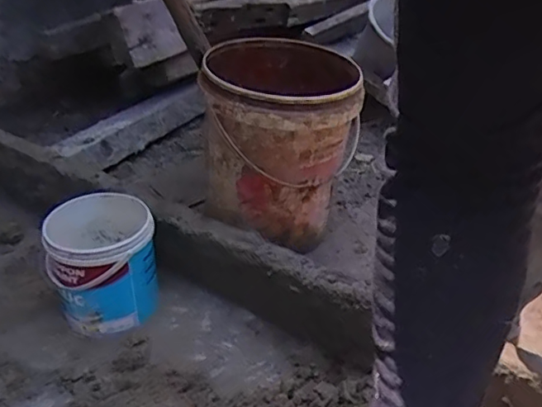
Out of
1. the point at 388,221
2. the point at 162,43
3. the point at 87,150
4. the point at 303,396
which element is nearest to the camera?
the point at 388,221

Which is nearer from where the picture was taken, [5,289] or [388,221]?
[388,221]

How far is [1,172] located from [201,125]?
1.938 feet

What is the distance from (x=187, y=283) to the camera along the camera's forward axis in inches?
41.81

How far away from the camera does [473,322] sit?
0.358 metres

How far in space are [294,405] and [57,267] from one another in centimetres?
43.6

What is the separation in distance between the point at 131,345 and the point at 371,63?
1160 mm

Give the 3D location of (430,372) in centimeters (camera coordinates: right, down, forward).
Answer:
(10.1, 10.7, 35.7)

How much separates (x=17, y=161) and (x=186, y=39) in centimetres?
47.7

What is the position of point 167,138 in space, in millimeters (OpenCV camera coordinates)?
(-291, -183, 1573)

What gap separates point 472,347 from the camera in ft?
1.187

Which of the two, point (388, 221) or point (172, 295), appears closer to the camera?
point (388, 221)

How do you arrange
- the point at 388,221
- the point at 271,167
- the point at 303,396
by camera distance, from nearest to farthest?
1. the point at 388,221
2. the point at 303,396
3. the point at 271,167

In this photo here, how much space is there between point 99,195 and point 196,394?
0.393 m

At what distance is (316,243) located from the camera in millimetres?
1214

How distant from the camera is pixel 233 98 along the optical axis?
0.982 metres

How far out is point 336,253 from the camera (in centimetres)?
123.6

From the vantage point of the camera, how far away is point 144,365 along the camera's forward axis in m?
0.919

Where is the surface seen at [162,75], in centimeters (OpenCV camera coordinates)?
(-31.1, -36.7, 160.6)

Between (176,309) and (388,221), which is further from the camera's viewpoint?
(176,309)

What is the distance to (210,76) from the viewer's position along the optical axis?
1058mm

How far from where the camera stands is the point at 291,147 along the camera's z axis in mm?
1014

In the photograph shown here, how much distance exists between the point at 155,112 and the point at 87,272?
2.455ft
